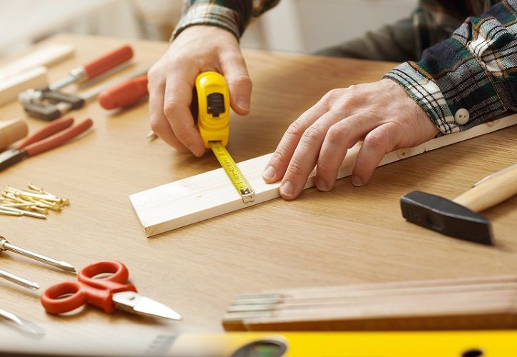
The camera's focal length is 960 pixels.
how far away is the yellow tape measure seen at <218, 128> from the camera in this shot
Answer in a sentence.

The yellow tape measure seen at <218, 128> sits about 107.8 cm away.

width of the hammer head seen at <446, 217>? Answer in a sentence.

I'd estimate 3.0 cm.

